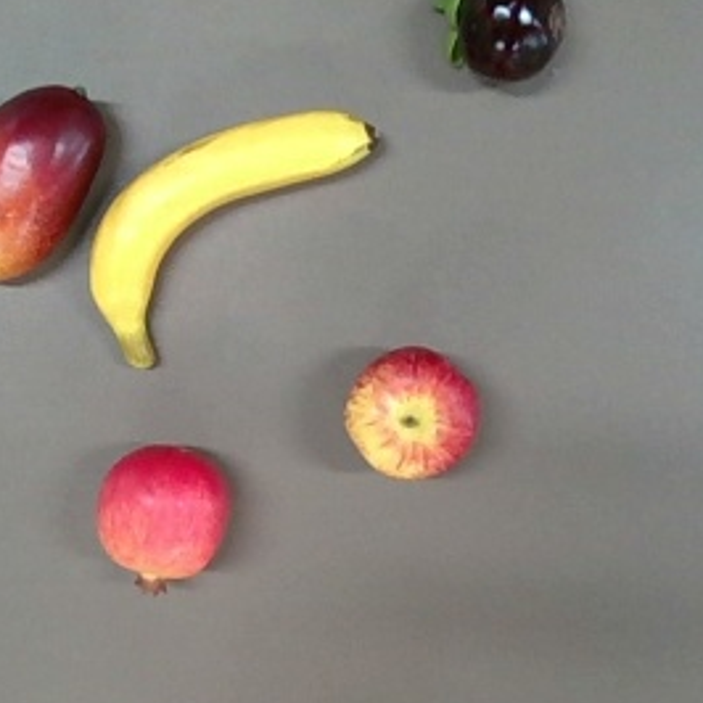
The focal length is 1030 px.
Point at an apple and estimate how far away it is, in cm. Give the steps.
Pixel: (413, 410)
Edges: (366, 368), (459, 462)
Apparent size = sqrt((459 - 366)^2 + (462 - 368)^2) = 132 px
Physical size: about 7.3 cm
Depth = focal length * physical size / apparent size = 1030 * 7.3 / 132 = 57.0 cm
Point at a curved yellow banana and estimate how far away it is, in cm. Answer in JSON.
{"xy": [236, 162], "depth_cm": 56.4}
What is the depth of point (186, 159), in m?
0.564
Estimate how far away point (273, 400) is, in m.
0.627
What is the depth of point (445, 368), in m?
0.567
